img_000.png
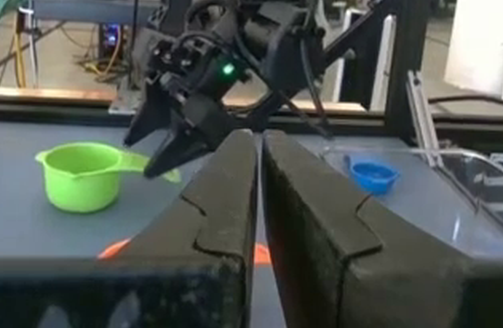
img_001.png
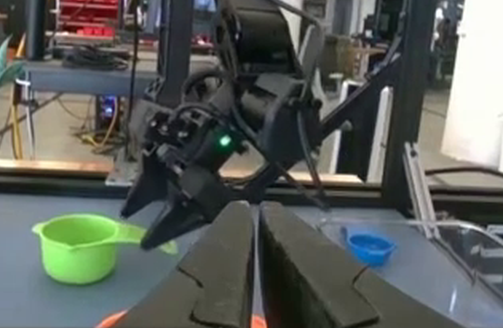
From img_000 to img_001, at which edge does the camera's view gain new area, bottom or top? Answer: top
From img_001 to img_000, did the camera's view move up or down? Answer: down
